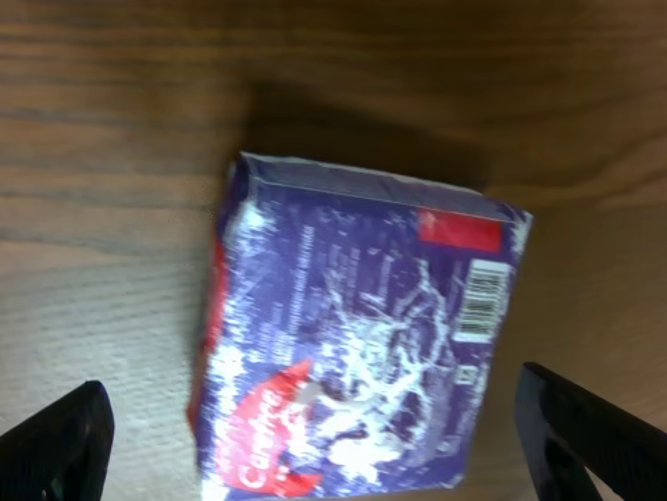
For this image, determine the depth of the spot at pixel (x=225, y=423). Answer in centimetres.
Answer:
15.4 cm
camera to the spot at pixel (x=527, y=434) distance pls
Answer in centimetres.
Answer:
9.3 cm
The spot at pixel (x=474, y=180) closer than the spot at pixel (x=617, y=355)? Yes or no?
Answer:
yes
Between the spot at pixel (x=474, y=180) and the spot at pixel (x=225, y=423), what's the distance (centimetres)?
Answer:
16.3 cm
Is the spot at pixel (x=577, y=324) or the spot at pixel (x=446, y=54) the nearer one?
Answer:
the spot at pixel (x=446, y=54)
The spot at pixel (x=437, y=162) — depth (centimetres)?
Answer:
22.1 cm
